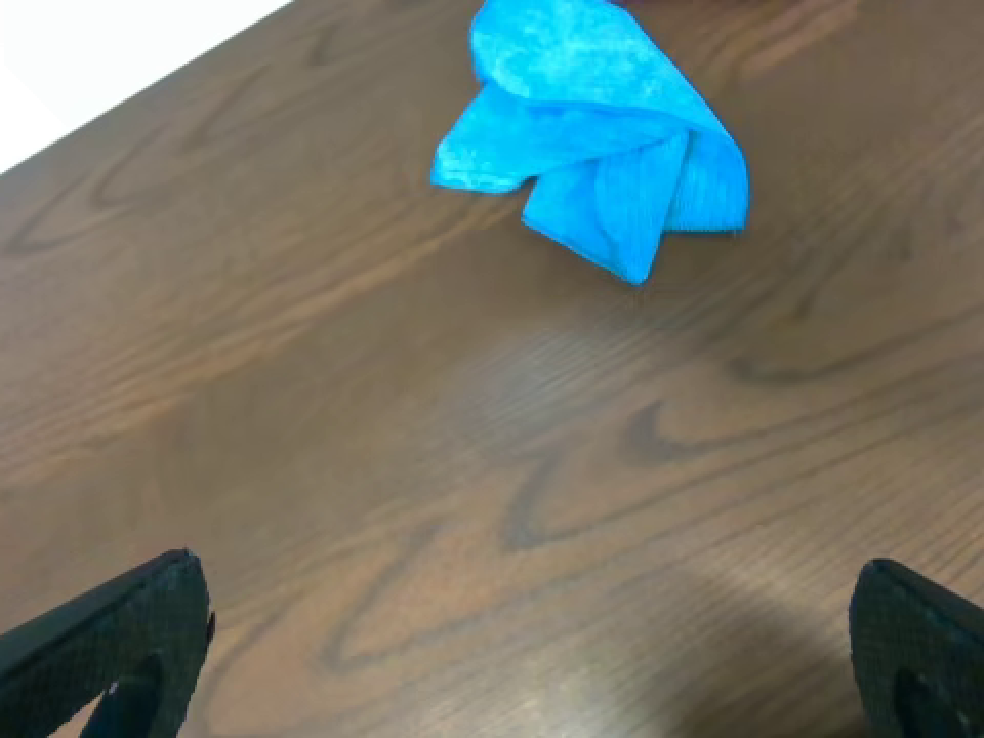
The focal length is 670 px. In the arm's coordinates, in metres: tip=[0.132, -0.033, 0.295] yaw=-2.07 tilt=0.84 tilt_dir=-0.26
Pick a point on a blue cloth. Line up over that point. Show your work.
Blue cloth: pixel (591, 119)
Spot straight below the gripper: (664, 628)
Gap right in the image ≈ -0.026 m
Gap up in the image ≈ 0.336 m
Image right, in the arm's axes = (cos(yaw), sin(yaw)) = (cos(-2.07), sin(-2.07)) = (-0.479, -0.878)
Image up, in the arm's axes = (-sin(yaw), cos(yaw)) = (0.878, -0.479)
Move = gap right * image right + gap up * image up = -0.026 * (-0.479, -0.878) + 0.336 * (0.878, -0.479) = (0.307, -0.138) m
New position = tip + move = (0.132, -0.033) + (0.307, -0.138) = (0.439, -0.171) m
Distance to move = sqrt(0.307^2 + (-0.138)^2) = 0.337 m
Lined up before the move (within 0.02 m)? 0.337 >= 0.02, so no
